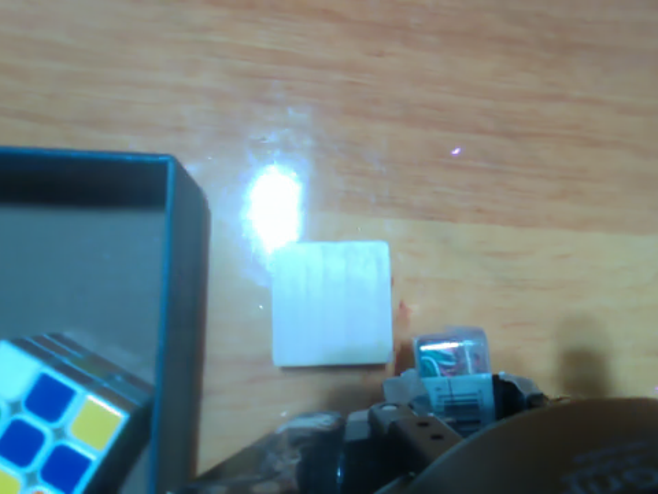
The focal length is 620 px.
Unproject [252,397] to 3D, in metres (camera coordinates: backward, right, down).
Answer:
(-0.292, -0.036, 0.070)

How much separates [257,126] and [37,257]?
118 mm

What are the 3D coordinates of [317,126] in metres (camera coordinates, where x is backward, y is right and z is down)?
(-0.305, -0.006, -0.059)

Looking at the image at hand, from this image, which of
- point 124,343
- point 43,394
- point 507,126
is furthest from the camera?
point 507,126

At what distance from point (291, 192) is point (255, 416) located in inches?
4.22

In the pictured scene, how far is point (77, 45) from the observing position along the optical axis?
0.991 ft

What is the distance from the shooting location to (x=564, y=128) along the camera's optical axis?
0.312 m

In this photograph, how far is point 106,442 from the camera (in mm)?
230

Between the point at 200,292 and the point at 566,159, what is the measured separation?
0.629ft

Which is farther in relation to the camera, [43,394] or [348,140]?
[348,140]

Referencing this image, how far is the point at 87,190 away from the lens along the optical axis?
10.82 inches

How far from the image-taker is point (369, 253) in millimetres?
250

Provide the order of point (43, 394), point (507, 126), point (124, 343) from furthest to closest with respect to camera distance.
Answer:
point (507, 126) > point (124, 343) > point (43, 394)

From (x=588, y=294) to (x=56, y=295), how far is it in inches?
9.98

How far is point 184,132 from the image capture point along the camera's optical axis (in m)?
0.301

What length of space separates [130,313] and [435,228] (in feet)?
0.491

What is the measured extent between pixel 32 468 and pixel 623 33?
334 mm

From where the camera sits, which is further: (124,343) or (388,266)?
(124,343)

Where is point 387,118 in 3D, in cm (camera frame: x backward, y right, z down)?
(-30.7, 2.9, -6.4)

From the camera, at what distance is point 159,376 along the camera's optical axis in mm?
220

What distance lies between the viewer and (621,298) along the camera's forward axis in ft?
0.999

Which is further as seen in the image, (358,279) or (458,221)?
(458,221)

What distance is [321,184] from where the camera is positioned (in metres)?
0.303
